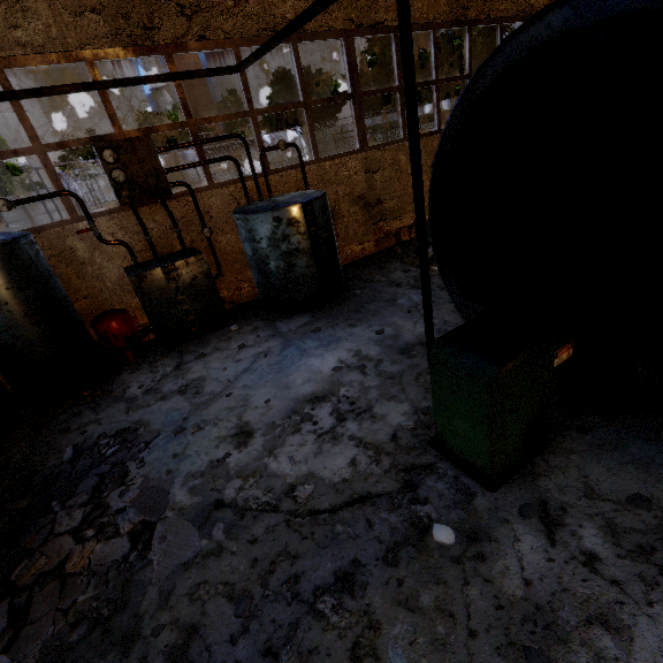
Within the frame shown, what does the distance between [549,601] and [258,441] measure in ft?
10.8

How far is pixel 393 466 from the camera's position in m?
3.87

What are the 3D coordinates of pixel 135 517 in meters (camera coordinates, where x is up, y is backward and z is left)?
(-1.99, -3.95, 2.09)

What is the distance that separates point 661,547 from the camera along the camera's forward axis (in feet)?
8.83

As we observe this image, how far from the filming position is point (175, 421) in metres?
5.36

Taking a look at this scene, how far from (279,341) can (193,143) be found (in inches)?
166

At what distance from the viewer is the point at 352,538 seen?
10.7 feet

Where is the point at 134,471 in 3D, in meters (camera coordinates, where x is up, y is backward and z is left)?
(-1.75, -4.63, 2.45)

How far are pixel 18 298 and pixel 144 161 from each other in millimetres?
3119

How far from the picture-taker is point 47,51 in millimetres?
6120

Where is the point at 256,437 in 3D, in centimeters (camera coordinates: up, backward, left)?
(-136, -471, 96)

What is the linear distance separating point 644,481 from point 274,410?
407 centimetres

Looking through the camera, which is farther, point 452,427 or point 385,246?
point 385,246

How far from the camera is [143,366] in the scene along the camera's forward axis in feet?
23.4

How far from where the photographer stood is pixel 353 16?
8.34 meters

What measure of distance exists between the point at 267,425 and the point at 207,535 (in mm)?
1527

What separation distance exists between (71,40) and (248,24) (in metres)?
3.11

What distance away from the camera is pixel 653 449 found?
3412 millimetres

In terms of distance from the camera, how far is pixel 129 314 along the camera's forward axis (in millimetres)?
7275

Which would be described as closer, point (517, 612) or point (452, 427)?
point (517, 612)

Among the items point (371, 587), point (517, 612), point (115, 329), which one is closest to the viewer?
point (517, 612)

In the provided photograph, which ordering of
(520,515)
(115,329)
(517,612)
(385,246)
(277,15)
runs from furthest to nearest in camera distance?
1. (385,246)
2. (277,15)
3. (115,329)
4. (520,515)
5. (517,612)

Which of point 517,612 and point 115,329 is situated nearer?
point 517,612
